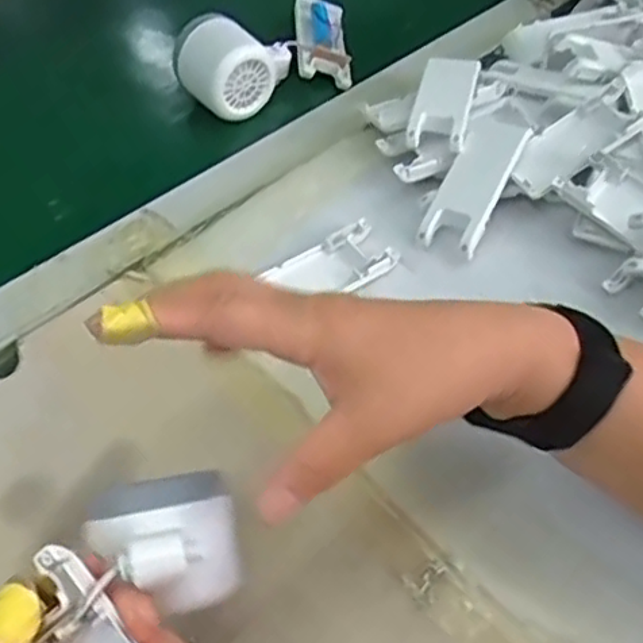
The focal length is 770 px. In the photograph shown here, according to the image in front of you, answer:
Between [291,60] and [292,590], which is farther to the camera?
[291,60]

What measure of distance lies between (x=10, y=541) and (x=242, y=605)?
0.412ft

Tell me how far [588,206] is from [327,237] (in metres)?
0.167

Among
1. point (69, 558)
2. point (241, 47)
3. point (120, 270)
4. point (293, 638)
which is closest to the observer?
point (69, 558)

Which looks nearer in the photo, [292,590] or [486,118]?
[292,590]

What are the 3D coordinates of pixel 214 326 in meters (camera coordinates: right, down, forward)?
(-0.040, 0.002, 0.292)

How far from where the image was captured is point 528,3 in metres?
0.656

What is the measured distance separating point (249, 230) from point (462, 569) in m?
0.254

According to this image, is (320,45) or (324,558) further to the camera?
(320,45)

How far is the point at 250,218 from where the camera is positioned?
1.681ft

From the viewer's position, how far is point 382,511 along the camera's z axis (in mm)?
399

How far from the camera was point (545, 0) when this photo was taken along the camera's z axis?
25.69 inches

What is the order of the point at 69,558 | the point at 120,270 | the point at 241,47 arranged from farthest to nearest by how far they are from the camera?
the point at 241,47 > the point at 120,270 > the point at 69,558

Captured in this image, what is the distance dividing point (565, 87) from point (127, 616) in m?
0.451

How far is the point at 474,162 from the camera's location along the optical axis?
50.7 centimetres

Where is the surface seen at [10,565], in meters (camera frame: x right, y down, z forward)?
(-0.155, 0.122, 0.390)

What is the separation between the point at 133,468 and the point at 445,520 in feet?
0.553

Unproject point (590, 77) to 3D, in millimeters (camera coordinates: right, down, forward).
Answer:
(190, -172, 546)

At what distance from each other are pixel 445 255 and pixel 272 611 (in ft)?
0.799

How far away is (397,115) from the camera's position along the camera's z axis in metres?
0.540

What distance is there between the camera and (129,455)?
0.419 metres

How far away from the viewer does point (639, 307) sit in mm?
459

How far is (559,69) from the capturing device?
566mm
